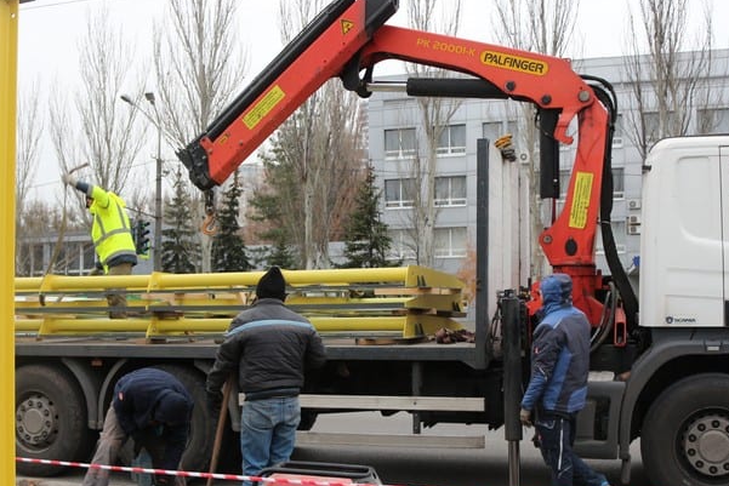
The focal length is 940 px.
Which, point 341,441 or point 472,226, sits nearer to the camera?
point 341,441

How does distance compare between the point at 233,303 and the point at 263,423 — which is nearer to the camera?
the point at 263,423

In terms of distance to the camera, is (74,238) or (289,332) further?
(74,238)

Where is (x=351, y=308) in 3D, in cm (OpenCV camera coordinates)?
(-11, 54, 772)

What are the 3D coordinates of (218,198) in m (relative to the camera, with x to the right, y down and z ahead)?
(-6.34, -1.95, 41.16)

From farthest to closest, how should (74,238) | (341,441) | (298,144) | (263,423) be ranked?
(74,238) → (298,144) → (341,441) → (263,423)

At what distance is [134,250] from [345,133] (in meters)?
21.5

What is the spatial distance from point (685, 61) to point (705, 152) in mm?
23603

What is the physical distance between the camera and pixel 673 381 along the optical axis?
7038 millimetres

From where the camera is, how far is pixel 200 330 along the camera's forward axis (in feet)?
26.9

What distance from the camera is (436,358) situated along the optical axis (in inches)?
290

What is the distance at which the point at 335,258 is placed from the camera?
4507cm

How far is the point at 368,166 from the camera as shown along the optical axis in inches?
1573

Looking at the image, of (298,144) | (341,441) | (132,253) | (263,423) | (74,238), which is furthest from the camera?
(74,238)

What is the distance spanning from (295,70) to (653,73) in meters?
22.9

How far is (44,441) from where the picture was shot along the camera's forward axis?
8511 millimetres

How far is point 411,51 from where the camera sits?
807cm

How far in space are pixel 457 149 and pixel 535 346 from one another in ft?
127

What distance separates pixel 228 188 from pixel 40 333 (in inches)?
1323

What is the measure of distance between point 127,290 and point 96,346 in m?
0.56

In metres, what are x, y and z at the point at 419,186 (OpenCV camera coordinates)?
(1.85, -1.92, 31.87)

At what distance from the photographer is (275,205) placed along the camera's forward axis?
4359cm

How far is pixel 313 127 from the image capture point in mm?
29871
